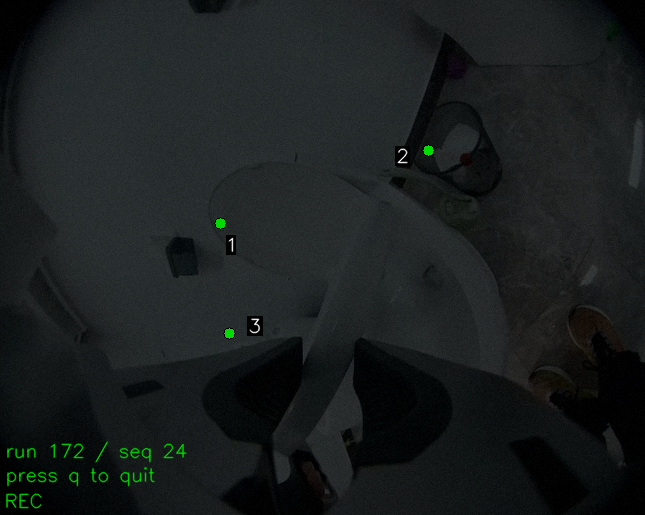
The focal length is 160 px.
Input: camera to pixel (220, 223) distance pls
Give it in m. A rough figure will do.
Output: 0.44 meters.
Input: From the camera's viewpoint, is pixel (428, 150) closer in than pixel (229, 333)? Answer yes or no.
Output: Yes.
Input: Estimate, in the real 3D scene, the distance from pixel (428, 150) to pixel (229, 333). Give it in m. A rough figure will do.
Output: 1.76 meters.
